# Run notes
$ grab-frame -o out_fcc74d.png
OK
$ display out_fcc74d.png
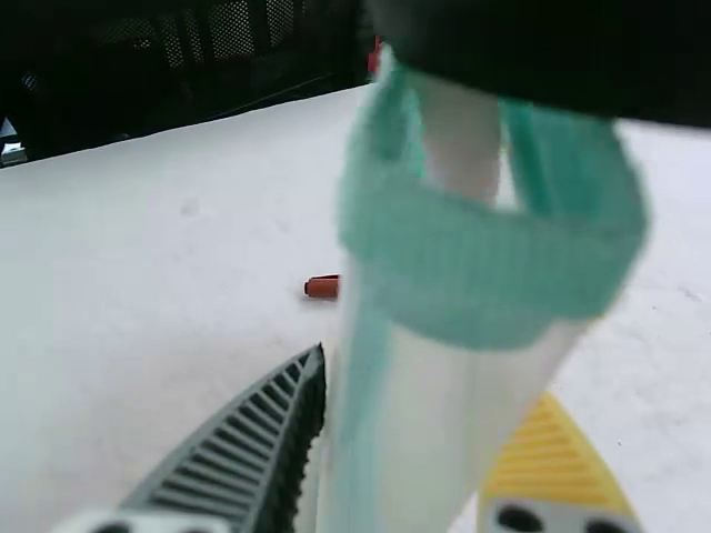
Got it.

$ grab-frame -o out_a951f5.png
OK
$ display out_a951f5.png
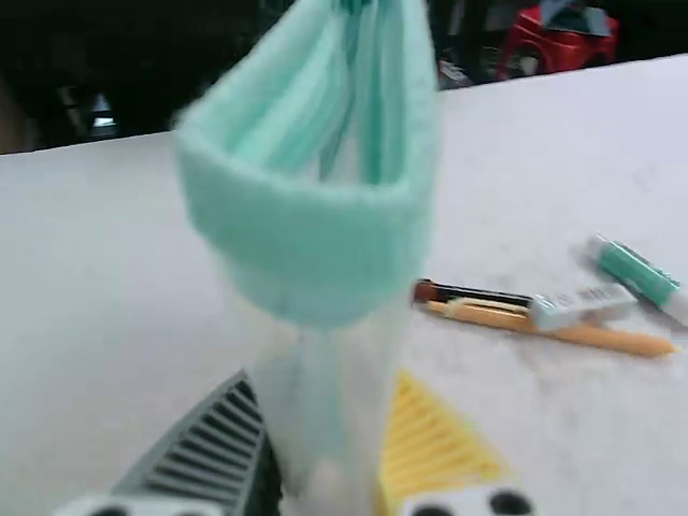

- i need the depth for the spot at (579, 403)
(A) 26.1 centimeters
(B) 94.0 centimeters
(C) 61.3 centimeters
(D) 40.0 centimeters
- (A) 26.1 centimeters
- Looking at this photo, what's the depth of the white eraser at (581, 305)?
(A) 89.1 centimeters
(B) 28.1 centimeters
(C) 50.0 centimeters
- (B) 28.1 centimeters
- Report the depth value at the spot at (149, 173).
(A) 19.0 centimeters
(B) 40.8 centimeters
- (B) 40.8 centimeters
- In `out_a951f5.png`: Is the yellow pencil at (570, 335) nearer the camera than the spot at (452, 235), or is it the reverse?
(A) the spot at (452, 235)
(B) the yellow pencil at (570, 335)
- (B) the yellow pencil at (570, 335)
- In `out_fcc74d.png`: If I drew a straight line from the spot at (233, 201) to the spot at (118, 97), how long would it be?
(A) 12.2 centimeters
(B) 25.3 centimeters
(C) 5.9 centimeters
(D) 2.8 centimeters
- (B) 25.3 centimeters
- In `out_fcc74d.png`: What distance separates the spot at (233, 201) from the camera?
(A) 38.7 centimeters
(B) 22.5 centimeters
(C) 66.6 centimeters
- (A) 38.7 centimeters
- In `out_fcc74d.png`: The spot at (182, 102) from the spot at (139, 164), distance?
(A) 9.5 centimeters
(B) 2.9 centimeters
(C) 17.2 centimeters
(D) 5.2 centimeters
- (C) 17.2 centimeters
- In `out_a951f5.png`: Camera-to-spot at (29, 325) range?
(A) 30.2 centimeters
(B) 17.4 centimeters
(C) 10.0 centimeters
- (A) 30.2 centimeters
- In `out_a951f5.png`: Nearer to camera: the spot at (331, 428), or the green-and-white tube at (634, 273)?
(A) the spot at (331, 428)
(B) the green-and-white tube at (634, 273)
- (A) the spot at (331, 428)
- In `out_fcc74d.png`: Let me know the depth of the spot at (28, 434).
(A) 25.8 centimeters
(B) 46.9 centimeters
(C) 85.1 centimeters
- (A) 25.8 centimeters
